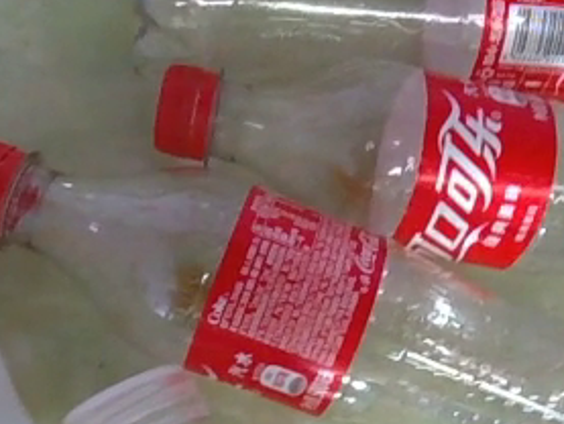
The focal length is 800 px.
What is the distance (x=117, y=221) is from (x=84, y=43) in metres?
0.094

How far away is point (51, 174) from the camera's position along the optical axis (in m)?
0.253

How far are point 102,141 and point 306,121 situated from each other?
0.260 ft

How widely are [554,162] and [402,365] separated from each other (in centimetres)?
8.6

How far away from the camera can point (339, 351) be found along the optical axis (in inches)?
8.94

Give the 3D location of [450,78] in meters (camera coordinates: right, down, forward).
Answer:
(0.057, -0.044, 0.273)

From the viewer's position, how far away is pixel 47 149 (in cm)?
29.7

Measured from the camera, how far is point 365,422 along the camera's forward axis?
9.55 inches

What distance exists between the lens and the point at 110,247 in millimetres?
249

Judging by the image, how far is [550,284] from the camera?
1.017ft

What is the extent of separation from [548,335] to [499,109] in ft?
0.246

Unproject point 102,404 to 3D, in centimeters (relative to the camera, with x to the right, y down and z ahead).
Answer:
(-5.0, 5.4, 22.3)

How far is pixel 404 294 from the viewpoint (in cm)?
23.5

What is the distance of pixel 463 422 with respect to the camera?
24.3 cm

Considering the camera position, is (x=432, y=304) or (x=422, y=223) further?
(x=422, y=223)

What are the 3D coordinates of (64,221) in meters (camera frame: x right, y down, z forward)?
(-0.066, 0.003, 0.249)

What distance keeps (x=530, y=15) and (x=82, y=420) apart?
0.199 m

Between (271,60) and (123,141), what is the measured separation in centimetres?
6.4

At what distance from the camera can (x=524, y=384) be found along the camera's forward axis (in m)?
0.241
